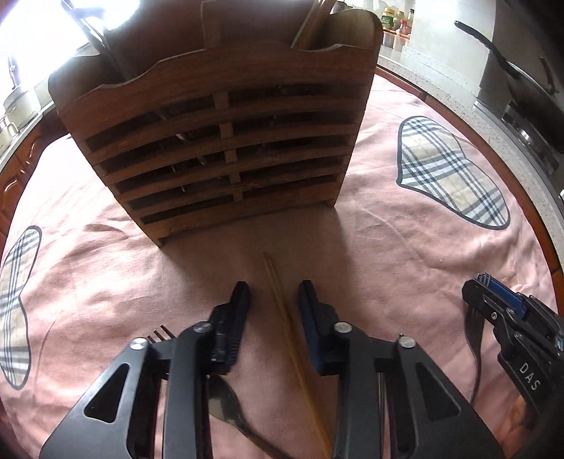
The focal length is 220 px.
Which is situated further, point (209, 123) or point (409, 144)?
point (409, 144)

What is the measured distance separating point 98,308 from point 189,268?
0.264 feet

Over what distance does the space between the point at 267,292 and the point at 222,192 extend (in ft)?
0.209

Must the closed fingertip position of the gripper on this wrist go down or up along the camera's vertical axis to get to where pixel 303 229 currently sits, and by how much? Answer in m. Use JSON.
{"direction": "up", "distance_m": 0.036}

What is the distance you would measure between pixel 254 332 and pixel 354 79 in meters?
0.142

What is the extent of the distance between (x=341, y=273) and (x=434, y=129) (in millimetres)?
284

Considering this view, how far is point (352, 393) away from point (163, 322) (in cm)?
11.2

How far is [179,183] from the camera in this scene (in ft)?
0.350

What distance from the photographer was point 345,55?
68 millimetres

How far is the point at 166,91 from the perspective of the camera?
6.5cm

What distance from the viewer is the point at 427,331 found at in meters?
0.105

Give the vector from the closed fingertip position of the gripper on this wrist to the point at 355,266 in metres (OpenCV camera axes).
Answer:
(0.055, -0.012, 0.004)

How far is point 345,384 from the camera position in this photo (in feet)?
0.171

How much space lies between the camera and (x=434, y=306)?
4.48 inches

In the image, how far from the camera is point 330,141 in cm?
11.1

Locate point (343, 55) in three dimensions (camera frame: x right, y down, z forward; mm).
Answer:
(31, -76, 68)

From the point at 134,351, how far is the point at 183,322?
55 millimetres

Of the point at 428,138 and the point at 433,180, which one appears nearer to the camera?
the point at 433,180

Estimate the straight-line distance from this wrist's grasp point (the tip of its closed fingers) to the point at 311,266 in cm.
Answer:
2.9

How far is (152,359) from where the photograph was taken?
6.4cm

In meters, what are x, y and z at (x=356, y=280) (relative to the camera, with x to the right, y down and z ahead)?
(0.054, 0.031, 0.129)

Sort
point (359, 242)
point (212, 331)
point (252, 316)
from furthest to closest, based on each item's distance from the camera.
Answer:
point (359, 242)
point (252, 316)
point (212, 331)

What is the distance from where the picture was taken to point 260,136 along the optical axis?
0.098 m

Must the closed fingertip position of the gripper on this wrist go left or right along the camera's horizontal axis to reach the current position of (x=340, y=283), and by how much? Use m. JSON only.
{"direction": "right", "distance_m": 0.043}

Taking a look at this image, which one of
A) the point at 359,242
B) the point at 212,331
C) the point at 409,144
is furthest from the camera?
the point at 409,144

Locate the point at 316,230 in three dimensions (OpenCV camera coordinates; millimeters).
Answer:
(31, -1, 149)

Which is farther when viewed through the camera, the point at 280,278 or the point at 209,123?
the point at 280,278
